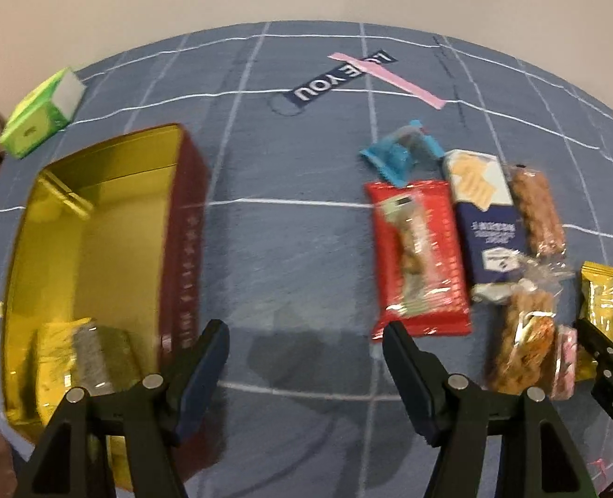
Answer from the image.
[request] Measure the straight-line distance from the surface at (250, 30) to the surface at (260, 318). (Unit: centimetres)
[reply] approx. 36.2 cm
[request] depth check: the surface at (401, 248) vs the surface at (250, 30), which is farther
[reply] the surface at (250, 30)
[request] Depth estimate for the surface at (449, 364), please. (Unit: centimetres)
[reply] approx. 15.3 cm
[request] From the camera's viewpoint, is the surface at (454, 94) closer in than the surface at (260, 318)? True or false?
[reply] false
